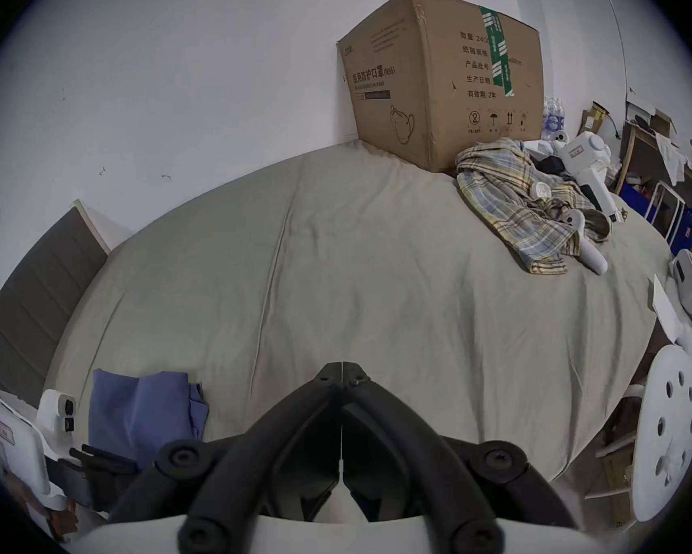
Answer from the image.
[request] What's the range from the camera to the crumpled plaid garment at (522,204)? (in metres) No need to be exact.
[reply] 0.32 metres
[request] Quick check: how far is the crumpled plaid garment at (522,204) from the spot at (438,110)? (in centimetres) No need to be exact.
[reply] 30 centimetres
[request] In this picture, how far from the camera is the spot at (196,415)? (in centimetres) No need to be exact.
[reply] 20 centimetres
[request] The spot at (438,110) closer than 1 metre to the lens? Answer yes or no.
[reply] Yes
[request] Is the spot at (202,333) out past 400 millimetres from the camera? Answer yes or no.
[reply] No
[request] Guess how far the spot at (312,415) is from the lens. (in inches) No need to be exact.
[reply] 3 inches
